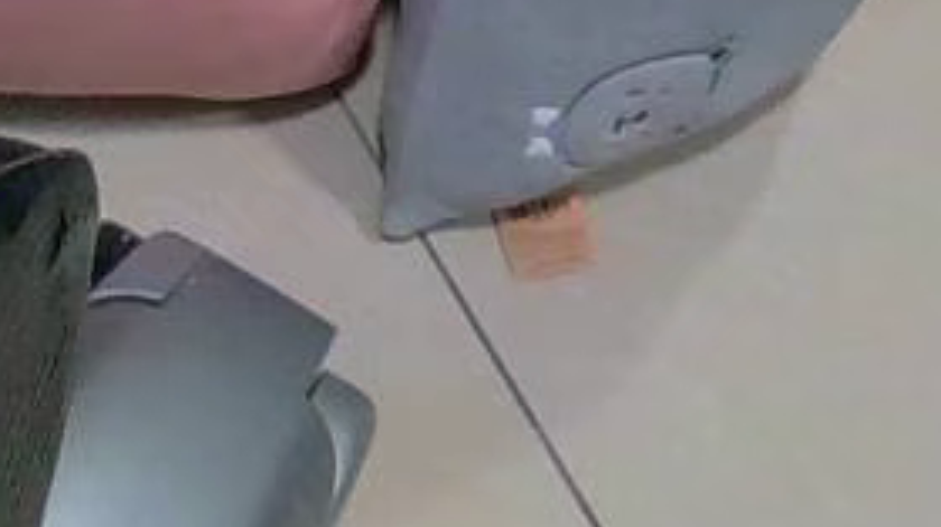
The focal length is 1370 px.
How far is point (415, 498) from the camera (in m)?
0.551
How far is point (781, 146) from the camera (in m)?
0.691
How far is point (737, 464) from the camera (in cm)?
61.1
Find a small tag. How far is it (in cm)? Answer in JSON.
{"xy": [546, 236], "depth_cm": 63.0}
